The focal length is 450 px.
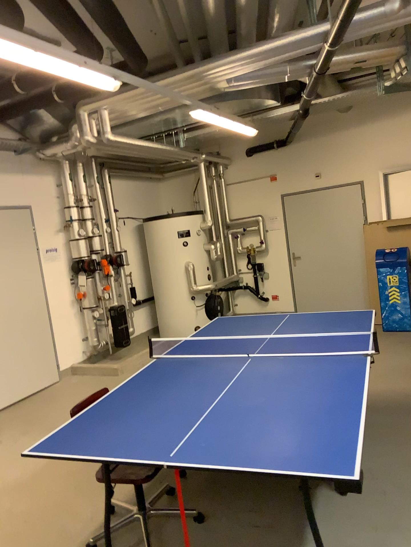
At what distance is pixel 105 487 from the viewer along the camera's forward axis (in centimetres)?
243

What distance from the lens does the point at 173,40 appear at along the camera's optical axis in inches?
180

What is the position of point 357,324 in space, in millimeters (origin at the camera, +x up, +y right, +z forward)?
(-454, 1210, 3598)

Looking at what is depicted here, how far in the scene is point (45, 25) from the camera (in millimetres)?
3729

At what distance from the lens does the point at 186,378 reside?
9.26 feet

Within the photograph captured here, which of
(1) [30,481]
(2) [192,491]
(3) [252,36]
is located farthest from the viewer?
(3) [252,36]

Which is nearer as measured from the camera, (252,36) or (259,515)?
(259,515)

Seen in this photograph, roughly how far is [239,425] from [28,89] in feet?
10.8

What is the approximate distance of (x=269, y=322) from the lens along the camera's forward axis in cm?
390

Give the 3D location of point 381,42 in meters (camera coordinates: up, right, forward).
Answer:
(1.93, 1.51, 3.89)

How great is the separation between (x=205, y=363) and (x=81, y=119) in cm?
293

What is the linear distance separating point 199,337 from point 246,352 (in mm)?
571

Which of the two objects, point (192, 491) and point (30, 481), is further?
point (30, 481)

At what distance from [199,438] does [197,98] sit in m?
3.41

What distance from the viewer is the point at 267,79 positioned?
4316mm

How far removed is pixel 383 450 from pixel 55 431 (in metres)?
2.13

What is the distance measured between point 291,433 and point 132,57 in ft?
13.0

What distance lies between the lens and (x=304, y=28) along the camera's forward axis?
379 cm

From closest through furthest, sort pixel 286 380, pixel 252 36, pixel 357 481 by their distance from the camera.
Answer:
pixel 357 481, pixel 286 380, pixel 252 36

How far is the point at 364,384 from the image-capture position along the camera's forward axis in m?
2.38

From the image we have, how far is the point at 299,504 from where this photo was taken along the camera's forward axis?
104 inches

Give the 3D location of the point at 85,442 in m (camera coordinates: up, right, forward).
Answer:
(-0.81, -0.55, 2.11)

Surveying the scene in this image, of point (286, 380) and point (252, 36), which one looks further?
point (252, 36)
